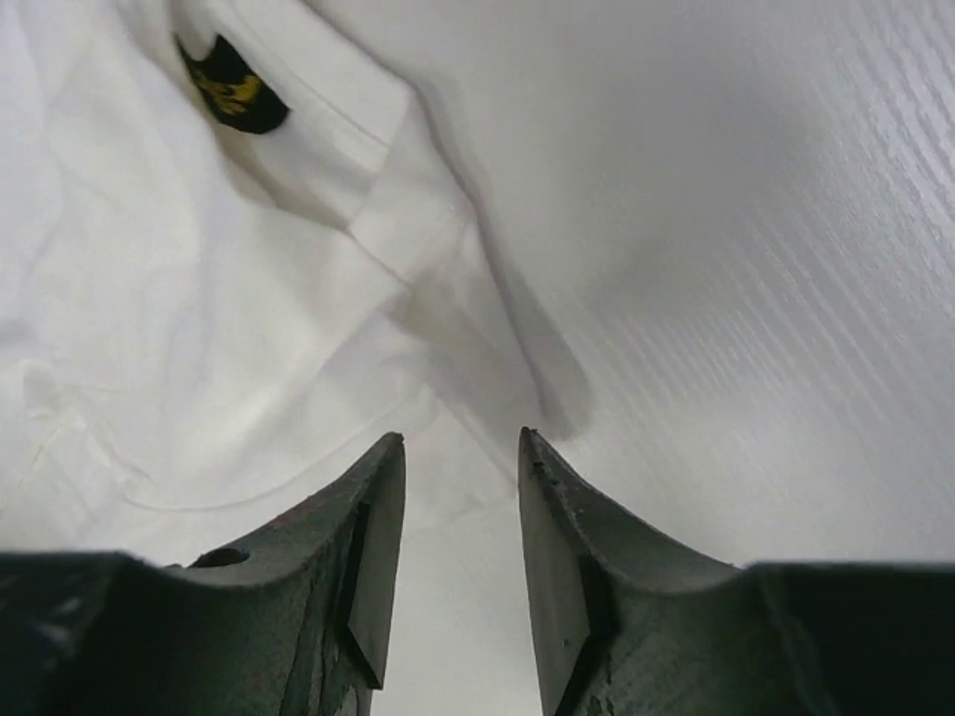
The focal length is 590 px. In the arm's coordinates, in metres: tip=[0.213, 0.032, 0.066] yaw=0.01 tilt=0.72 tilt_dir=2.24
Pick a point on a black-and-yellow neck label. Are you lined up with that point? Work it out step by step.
Black-and-yellow neck label: pixel (232, 88)
Where the gripper would land, going straight down: (534, 384)
Gap right in the image ~ -0.108 m
Gap up in the image ~ 0.091 m
Image right, in the arm's axes = (cos(yaw), sin(yaw)) = (cos(0.01), sin(0.01)) = (1.000, 0.010)
Image up, in the arm's axes = (-sin(yaw), cos(yaw)) = (-0.010, 1.000)
Move = gap right * image right + gap up * image up = -0.108 * (1.000, 0.010) + 0.091 * (-0.010, 1.000) = (-0.109, 0.090) m
New position = tip + move = (0.213, 0.032) + (-0.109, 0.090) = (0.104, 0.122) m
Length of the move = sqrt((-0.109)**2 + 0.090**2) = 0.141 m
Lined up (within 0.02 m)? 0.141 >= 0.02, so no
